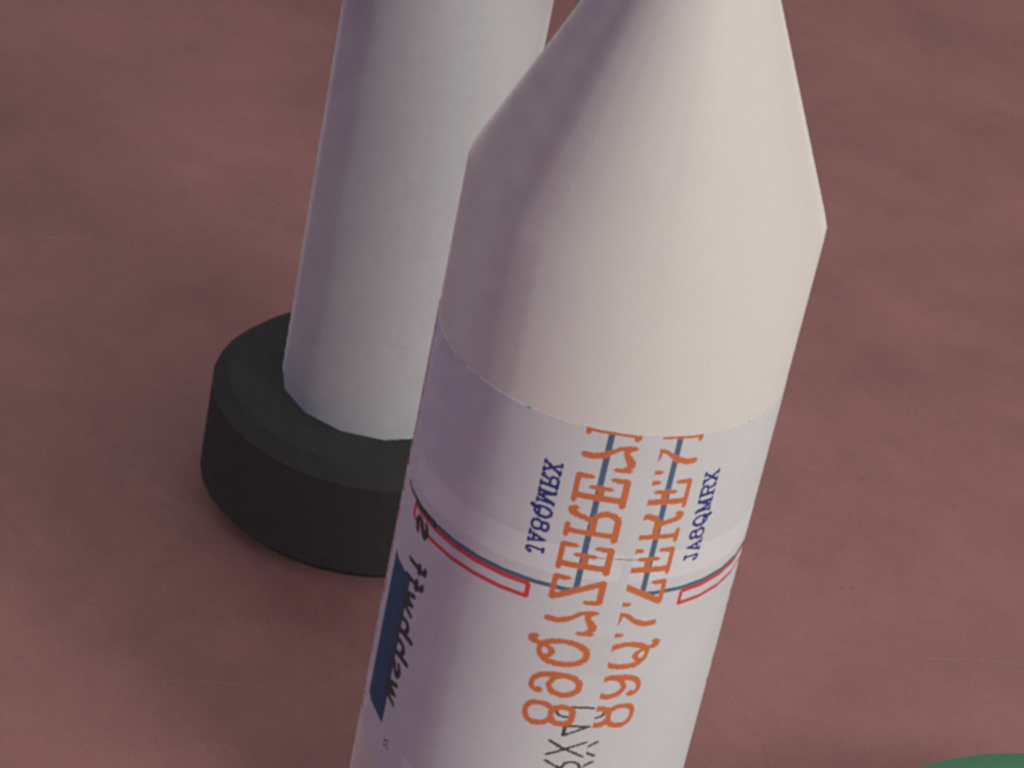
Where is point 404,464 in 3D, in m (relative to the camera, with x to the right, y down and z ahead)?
(-0.028, 0.021, 0.817)

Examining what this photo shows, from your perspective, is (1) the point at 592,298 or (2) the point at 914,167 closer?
(1) the point at 592,298

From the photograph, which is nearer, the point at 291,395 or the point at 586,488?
the point at 586,488

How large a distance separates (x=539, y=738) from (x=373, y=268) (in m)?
0.167

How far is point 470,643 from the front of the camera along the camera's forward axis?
2.196 ft

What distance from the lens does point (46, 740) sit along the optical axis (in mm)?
752

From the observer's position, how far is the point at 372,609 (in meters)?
0.820

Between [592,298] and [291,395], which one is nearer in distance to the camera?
[592,298]

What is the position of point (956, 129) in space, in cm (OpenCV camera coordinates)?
(16.0, -9.2, 112.3)

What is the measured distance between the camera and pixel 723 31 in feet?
1.993

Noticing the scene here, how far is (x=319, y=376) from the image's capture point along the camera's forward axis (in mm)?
821

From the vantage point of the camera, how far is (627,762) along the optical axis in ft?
2.252

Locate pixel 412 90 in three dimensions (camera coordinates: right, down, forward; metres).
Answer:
(-0.025, -0.073, 0.770)

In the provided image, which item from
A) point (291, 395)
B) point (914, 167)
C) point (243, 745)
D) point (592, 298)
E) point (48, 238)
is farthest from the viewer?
point (914, 167)

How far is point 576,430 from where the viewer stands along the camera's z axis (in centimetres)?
63.4

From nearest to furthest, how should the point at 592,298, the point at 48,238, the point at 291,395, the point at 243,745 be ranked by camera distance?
the point at 592,298
the point at 243,745
the point at 291,395
the point at 48,238

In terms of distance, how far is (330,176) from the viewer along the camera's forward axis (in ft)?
2.615

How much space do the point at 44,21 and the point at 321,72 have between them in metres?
0.096

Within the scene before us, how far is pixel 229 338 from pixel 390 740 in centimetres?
24.6

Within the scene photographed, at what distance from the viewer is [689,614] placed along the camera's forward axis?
67.0 centimetres

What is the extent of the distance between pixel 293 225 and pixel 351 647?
8.43 inches

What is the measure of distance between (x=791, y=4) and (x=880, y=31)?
1.40 inches

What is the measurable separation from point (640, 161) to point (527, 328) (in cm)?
4.3
